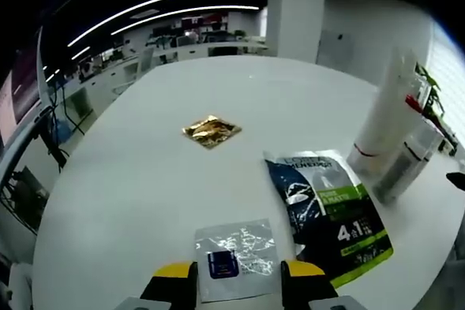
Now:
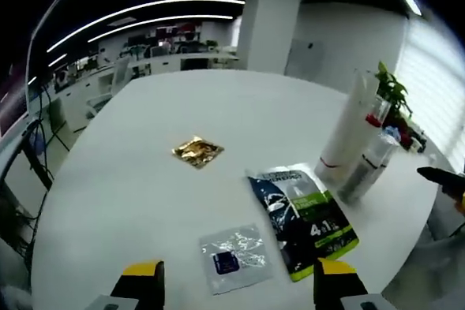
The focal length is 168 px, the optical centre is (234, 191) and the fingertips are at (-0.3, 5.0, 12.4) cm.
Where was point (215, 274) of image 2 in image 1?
[207, 278]
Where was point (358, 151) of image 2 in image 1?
[398, 137]
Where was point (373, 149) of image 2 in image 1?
[417, 137]
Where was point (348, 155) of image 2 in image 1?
[387, 142]
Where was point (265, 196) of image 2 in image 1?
[285, 184]
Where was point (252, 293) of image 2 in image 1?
[251, 305]
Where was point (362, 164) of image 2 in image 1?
[404, 154]
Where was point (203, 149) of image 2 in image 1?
[217, 128]
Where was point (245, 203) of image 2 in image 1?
[260, 191]
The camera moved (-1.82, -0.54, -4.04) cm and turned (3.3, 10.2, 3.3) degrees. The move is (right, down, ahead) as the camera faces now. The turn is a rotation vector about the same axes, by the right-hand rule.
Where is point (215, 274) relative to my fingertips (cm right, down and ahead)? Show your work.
In image 1: (207, 278)
Lens distortion: noticeable, but triangulation still works here
With the camera's turn undone = (207, 278) rotated by (-3.3, -10.2, -3.3) degrees = (179, 297)
Disparity in x = 179 - 215 = -36 px
Pixels from centre = 179 - 234 = -55 px
Depth = (focal length * move right - pixels from centre * move ahead) / disparity = (168 * (-1.82) - (-55) * (-4.04)) / (-36) = (-305.76 - 222.2) / (-36) = -527.96 / (-36) = 14.7 cm
Right of the camera ≈ -1.9 cm
Down from the camera ≈ 8.1 cm
Offset = (right, down, depth) - fingertips = (-1.9, 8.1, 14.7) - (-0.3, 5.0, 12.4) = (-1.6, 3.1, 2.3) cm
Between the fingers? no
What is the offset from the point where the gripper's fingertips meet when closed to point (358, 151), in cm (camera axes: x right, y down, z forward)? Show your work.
In image 1: (398, 137)
Lens distortion: too large to triangulate
Depth by eye ≈ 20.7 cm
Right of the camera ≈ 19.7 cm
Down from the camera ≈ -6.4 cm
Offset = (right, down, depth) - fingertips = (19.7, -6.4, 20.7) - (-0.3, 5.0, 12.4) = (20.0, -11.4, 8.3) cm
Between the fingers? no
